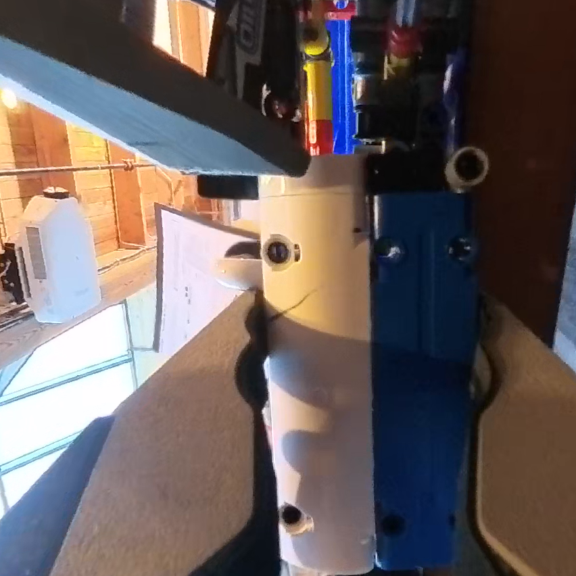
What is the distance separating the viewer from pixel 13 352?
3.636 meters

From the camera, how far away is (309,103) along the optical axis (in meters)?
0.158

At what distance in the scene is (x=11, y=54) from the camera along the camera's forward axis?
0.302ft

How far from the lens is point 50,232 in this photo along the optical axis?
11.596 ft

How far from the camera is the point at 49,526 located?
0.076 meters

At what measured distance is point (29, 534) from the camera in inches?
2.95

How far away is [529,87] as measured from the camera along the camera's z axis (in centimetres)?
13.4
